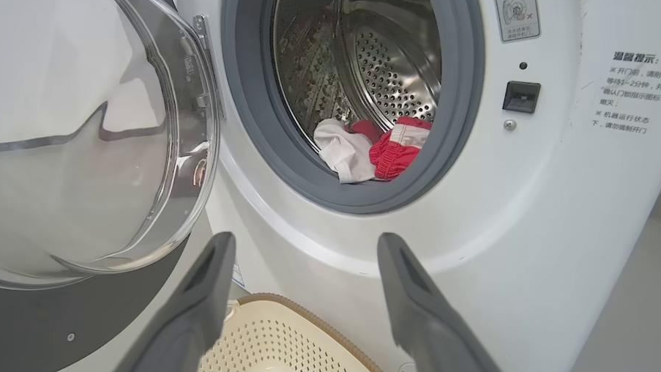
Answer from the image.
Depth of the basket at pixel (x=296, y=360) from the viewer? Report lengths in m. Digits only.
0.569

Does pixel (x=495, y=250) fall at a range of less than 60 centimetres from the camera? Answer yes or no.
yes

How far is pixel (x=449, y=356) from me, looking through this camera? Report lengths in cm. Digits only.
6.7

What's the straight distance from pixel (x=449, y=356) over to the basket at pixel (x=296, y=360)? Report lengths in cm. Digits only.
57.0

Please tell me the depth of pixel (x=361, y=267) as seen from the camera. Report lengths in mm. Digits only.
460

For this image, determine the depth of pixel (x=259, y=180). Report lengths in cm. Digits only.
55.2

